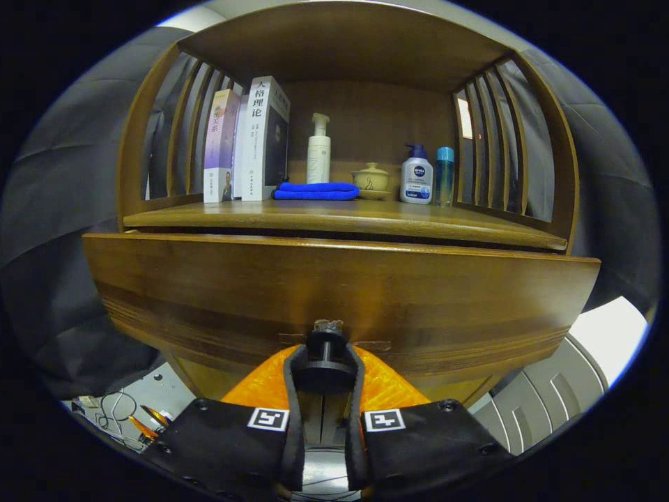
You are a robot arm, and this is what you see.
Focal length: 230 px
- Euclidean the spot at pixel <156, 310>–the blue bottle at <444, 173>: 518 mm.
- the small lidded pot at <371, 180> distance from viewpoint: 407 mm.
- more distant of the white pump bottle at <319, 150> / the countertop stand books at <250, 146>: The white pump bottle.
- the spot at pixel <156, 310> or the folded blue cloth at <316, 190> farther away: The folded blue cloth at <316, 190>.
